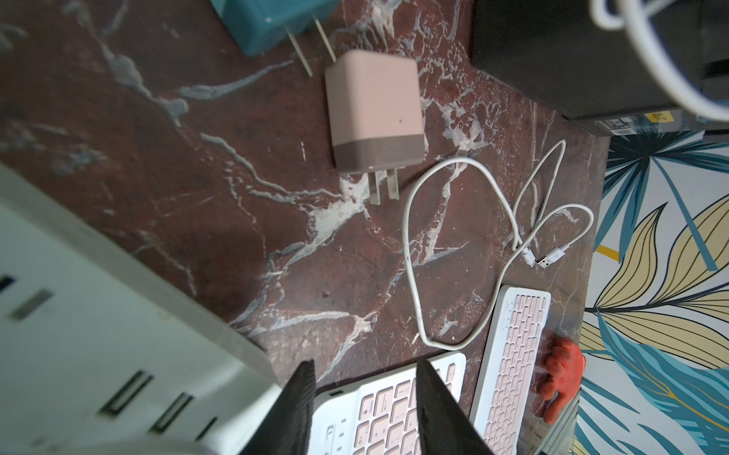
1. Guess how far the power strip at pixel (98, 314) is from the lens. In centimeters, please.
6.6 centimeters.
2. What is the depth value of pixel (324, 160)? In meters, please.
0.123 meters.
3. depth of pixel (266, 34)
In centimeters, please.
8.3 centimeters.
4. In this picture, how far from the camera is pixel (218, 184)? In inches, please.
3.8 inches.
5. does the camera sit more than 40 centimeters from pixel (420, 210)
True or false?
False.
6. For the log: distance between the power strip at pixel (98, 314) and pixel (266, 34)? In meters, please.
0.090 meters.
